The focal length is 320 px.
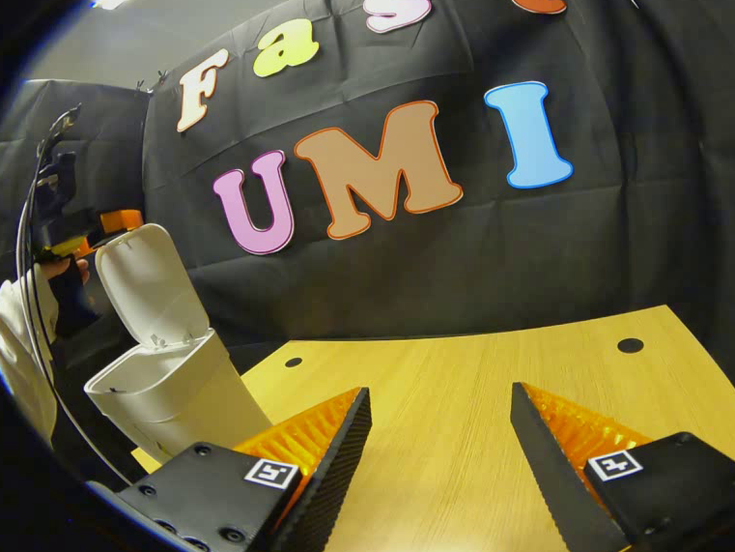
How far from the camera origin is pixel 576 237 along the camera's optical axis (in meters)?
0.640

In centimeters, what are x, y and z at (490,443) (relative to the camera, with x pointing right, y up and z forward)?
(17.6, -29.6, 40.1)

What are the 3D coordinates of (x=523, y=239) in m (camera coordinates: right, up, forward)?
(0.373, 0.104, 0.694)

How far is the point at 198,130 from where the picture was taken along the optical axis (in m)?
0.978

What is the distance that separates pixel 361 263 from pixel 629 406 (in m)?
0.732

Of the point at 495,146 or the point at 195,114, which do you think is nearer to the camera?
the point at 495,146

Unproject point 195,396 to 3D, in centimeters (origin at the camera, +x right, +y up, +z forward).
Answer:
(-21.4, -15.8, 31.4)

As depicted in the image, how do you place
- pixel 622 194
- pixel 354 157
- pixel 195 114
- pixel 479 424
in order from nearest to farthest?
pixel 479 424 < pixel 622 194 < pixel 354 157 < pixel 195 114

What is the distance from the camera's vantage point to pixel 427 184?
74.5 cm

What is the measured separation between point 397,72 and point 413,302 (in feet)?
2.364

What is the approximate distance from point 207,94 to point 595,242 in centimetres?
143.8

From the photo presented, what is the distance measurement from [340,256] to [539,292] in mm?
541

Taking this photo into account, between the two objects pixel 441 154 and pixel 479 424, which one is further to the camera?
pixel 441 154

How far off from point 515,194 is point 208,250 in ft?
3.313

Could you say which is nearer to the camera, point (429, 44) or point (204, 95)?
point (429, 44)

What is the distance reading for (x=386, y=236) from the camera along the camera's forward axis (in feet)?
2.690

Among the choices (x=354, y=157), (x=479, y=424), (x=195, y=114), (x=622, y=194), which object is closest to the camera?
(x=479, y=424)

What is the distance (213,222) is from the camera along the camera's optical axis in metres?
1.013

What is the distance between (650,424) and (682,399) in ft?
0.293

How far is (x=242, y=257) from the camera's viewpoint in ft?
3.266

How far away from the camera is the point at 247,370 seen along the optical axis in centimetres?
92.5

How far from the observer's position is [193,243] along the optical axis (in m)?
1.073

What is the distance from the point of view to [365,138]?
76.9 cm
